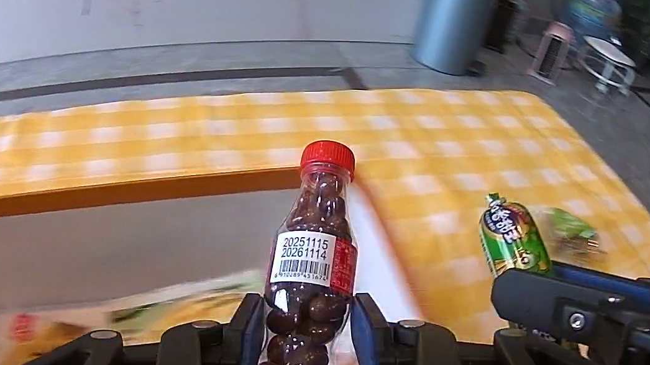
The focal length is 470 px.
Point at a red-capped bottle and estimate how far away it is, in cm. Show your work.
Pixel: (311, 272)
Endpoints: (270, 265), (354, 278)
Size in the image = sqrt((354 - 270)**2 + (278 - 265)**2) = 85 px
Physical size ~ 2.8 cm
Depth = focal length * physical size / size in the image = 470 * 2.8 / 85 = 15.5 cm
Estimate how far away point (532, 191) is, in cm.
47.9
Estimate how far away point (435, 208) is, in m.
0.436
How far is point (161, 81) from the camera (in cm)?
127.3
